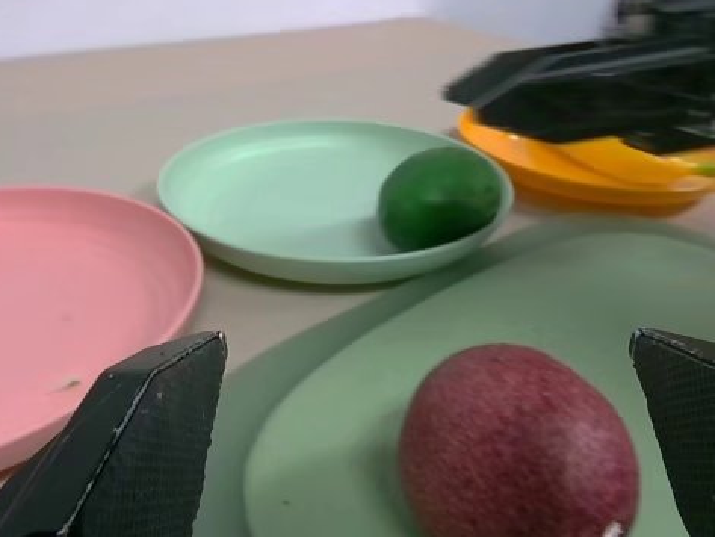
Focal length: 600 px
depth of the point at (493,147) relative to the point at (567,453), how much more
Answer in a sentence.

The distance from the camera to the point at (493,147) exceeds that to the point at (567,453) by 28.2 centimeters.

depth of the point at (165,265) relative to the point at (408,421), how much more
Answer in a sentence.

The distance from the camera to the point at (165,265) exceeds that to the point at (408,421) by 11.4 centimeters.

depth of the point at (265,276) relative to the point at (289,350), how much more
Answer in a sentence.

The distance from the camera to the point at (265,276) exceeds that to the point at (289,350) by 4.8 centimeters.

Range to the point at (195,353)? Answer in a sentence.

Along the camera's viewing axis, the point at (195,353) is 9.0 centimeters out.

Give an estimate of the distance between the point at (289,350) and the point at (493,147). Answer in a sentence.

The distance of the point at (289,350) from the point at (493,147) is about 24.1 centimeters.

